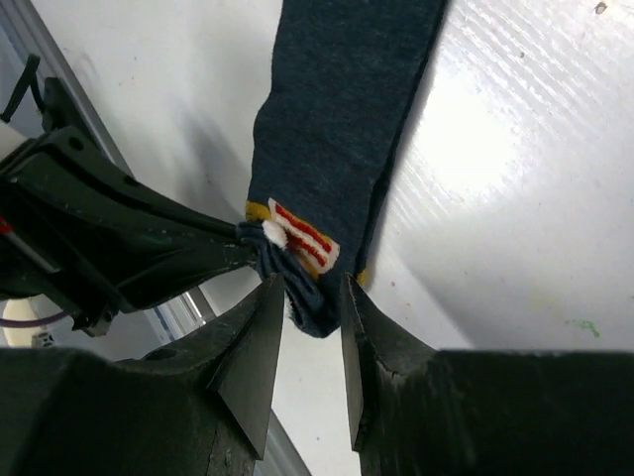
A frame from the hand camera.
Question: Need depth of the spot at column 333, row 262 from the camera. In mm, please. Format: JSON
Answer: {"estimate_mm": 193}

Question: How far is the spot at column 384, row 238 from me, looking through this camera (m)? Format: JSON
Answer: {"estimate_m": 0.181}

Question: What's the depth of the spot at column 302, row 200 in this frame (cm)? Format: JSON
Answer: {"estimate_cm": 19.5}

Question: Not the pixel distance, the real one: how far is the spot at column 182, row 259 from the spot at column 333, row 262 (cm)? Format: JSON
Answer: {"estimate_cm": 9.1}

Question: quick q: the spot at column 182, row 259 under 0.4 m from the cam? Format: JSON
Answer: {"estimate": true}

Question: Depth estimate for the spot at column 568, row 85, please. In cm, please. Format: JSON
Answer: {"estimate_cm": 12.1}

